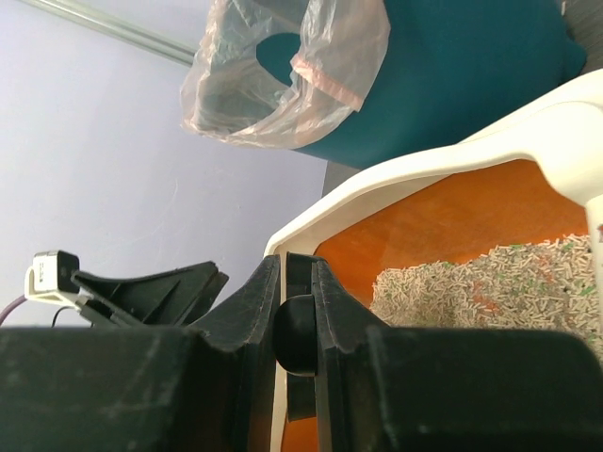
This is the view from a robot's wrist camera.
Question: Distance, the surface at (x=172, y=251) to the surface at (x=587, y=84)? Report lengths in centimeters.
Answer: 70.3 cm.

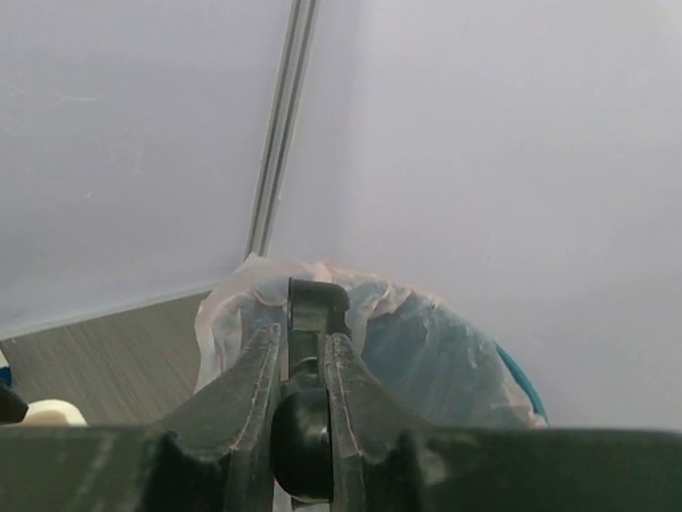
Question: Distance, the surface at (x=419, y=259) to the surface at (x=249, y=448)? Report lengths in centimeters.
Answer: 65.5 cm.

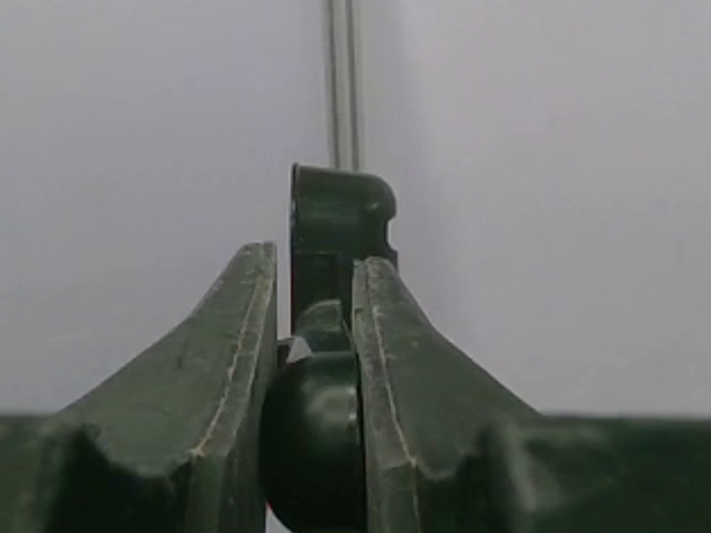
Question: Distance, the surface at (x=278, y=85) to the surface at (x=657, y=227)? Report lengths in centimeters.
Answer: 40.7 cm.

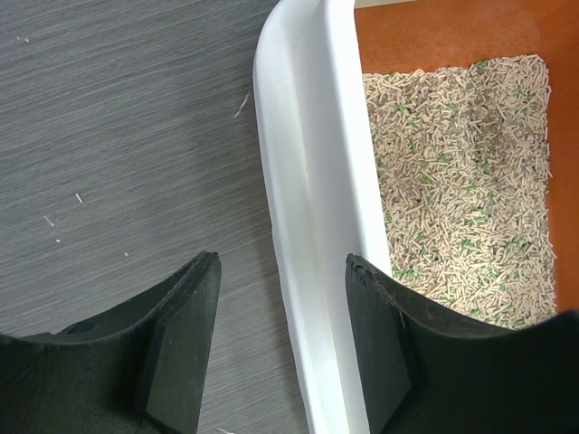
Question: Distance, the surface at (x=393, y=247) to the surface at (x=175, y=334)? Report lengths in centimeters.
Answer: 24.3 cm.

